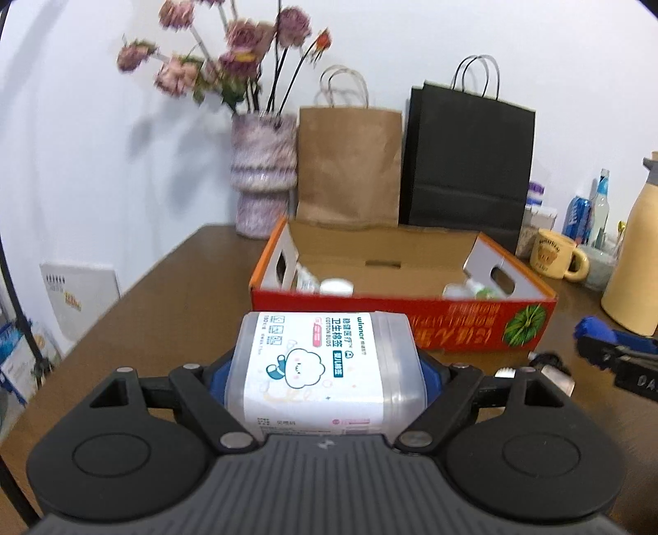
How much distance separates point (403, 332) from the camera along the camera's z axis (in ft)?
0.359

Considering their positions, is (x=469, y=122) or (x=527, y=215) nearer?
(x=469, y=122)

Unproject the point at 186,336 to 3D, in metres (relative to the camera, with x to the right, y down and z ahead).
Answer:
(-0.151, 0.066, 0.300)

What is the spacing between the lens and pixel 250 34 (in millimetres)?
340

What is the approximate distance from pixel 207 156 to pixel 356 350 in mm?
665

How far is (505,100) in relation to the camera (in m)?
0.538

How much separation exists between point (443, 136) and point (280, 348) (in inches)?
20.97

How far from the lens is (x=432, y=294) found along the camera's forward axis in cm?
41.7

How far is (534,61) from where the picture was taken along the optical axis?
47.8 cm

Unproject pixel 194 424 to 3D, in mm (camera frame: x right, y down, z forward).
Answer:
(-35, 39, 68)

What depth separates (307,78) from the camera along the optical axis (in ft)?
1.800

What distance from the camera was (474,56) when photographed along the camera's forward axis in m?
0.499

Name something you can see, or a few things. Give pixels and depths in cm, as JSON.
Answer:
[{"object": "cotton bud box", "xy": [325, 371], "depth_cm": 9.6}, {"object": "brown bench", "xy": [165, 305], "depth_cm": 35.1}]

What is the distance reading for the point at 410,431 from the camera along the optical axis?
62 millimetres

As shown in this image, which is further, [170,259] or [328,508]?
[170,259]

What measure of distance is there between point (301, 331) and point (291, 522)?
75mm

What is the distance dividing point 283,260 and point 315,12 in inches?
21.49

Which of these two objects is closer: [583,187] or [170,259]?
[170,259]
